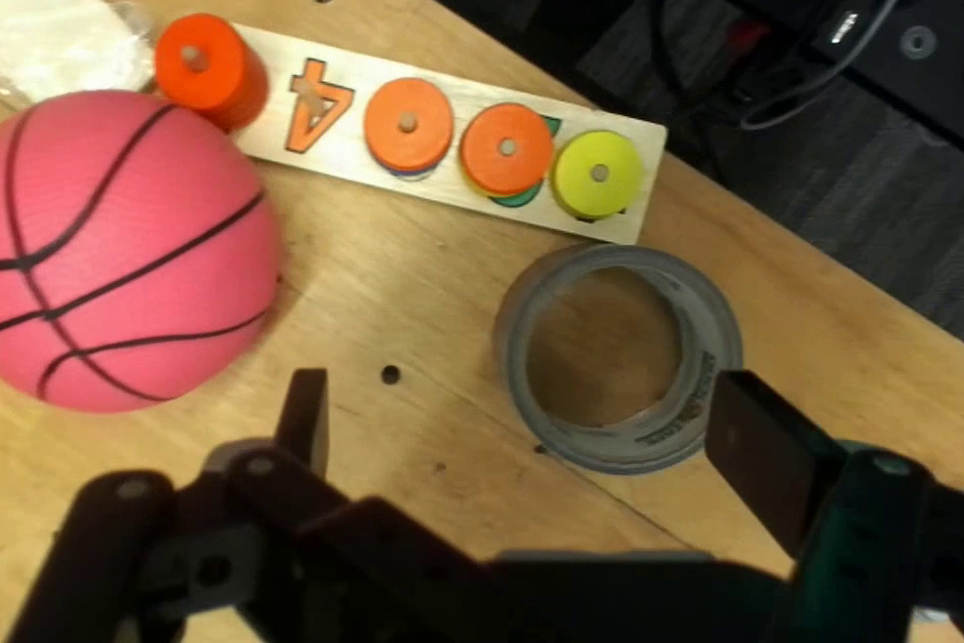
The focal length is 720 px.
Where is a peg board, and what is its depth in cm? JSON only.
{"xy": [359, 73], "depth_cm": 30.6}
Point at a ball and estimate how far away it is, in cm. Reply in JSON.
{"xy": [107, 236], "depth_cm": 21.9}
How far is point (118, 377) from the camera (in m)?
0.24
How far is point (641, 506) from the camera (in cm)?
33.1
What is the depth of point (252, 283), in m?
0.25
